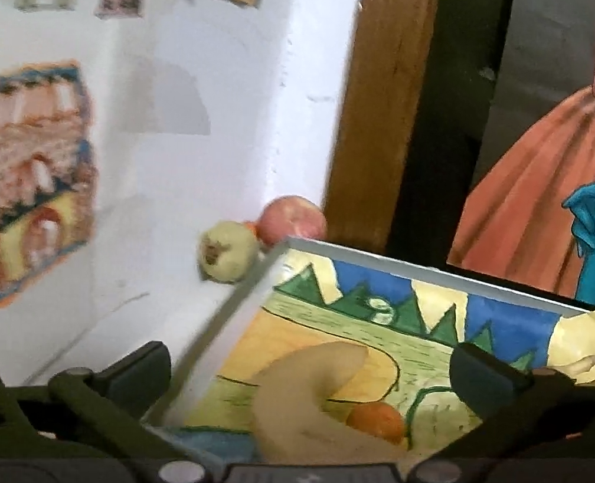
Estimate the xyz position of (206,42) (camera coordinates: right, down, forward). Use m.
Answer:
(-0.066, -0.144, 0.288)

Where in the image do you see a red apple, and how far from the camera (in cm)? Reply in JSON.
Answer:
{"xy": [293, 220], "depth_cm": 41.6}

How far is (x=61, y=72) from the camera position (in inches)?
6.78

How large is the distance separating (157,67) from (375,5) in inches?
10.13

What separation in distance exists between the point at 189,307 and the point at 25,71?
0.23 metres

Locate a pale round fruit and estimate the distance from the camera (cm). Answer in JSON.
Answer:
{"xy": [228, 251], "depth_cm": 35.8}

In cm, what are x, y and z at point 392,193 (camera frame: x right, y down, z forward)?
(10.2, -5.2, 46.0)

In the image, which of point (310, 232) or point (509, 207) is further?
point (509, 207)

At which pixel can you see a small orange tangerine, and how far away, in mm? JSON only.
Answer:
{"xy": [375, 421], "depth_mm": 221}

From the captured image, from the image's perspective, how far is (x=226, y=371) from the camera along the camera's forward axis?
0.27 metres

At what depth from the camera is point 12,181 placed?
16.2cm

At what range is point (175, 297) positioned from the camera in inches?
13.46

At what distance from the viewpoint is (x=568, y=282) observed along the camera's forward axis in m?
0.65

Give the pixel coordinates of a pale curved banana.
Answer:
(306, 397)

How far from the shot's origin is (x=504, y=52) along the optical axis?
55.0cm

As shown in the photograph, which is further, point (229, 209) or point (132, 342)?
point (229, 209)

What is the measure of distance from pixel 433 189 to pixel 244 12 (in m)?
0.44

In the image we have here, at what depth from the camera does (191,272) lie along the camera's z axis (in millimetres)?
365

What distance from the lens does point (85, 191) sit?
0.696 feet

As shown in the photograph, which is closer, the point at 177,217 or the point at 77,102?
the point at 77,102

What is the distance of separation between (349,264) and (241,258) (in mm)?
100

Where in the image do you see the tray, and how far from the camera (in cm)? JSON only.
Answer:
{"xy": [236, 302], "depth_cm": 30.8}
